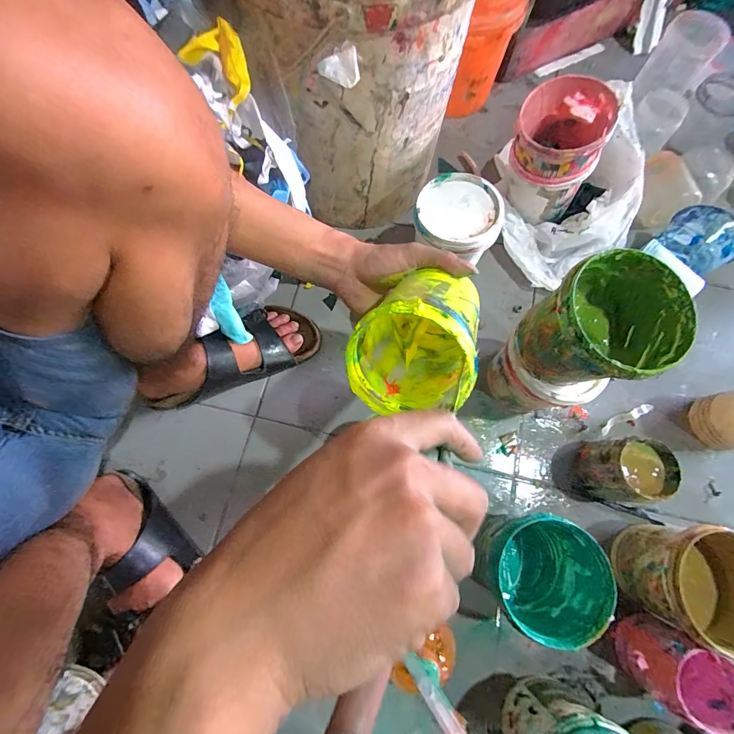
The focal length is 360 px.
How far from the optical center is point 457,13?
380mm

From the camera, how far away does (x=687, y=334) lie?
13.53 inches

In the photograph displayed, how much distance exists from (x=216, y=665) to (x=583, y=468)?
0.545m

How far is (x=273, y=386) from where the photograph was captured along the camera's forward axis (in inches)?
22.65

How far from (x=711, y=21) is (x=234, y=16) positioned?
2.612 feet

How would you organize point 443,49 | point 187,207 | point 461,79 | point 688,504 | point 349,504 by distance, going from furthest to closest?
point 461,79 > point 688,504 > point 443,49 > point 187,207 > point 349,504

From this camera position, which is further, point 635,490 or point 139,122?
point 635,490

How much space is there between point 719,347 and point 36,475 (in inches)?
36.02

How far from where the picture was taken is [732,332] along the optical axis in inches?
23.88

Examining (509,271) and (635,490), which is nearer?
(635,490)

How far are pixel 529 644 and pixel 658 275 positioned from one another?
1.664 feet

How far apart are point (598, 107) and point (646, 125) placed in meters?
0.245

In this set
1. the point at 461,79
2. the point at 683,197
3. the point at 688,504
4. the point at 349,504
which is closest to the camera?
the point at 349,504

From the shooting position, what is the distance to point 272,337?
1.784ft

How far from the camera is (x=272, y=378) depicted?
577 millimetres

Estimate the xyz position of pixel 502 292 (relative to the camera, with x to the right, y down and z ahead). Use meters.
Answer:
(0.242, -0.132, 0.643)

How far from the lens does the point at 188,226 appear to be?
0.659ft

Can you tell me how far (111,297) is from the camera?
21.1 cm

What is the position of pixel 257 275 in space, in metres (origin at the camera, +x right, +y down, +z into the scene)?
(-0.148, -0.124, 0.489)

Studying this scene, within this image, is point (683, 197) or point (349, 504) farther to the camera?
point (683, 197)

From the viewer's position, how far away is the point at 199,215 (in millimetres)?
200

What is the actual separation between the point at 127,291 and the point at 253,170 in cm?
26.8

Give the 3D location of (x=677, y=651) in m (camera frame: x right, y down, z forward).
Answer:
(0.349, 0.320, 0.406)
